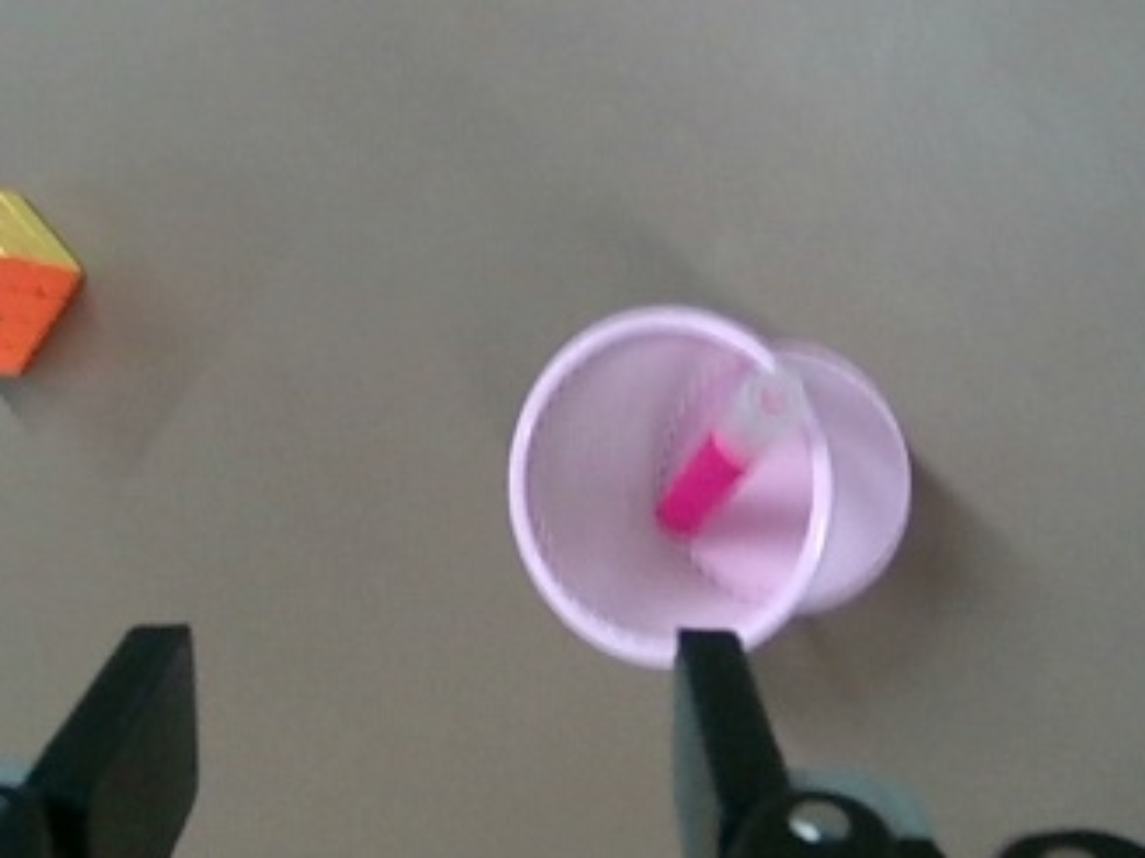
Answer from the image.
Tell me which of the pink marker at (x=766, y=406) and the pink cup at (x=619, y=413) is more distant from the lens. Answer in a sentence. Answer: Looking at the pink marker at (x=766, y=406) and the pink cup at (x=619, y=413), the one further back is the pink cup.
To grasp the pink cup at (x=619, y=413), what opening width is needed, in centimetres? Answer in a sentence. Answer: The real-world width of the pink cup at (x=619, y=413) is close to 8.7 cm.
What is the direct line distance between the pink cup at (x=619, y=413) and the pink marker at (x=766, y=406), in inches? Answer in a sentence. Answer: A string stretched from the pink cup at (x=619, y=413) to the pink marker at (x=766, y=406) would measure 3.5 in.
